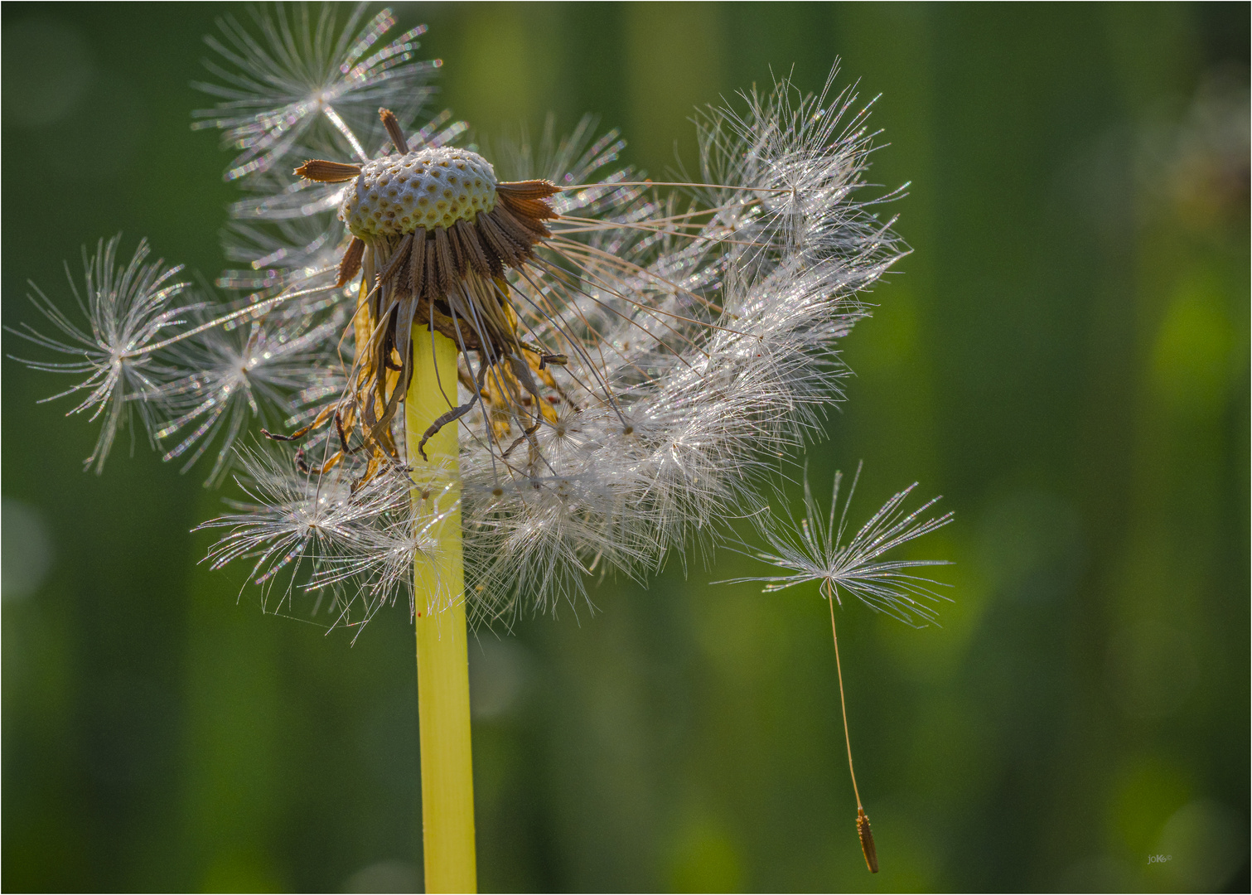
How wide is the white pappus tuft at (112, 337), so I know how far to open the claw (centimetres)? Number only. 0.9
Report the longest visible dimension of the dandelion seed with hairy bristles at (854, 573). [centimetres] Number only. 1.9
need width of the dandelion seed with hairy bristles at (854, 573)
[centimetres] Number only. 1.1
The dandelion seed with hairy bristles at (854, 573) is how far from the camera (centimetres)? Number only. 5.5
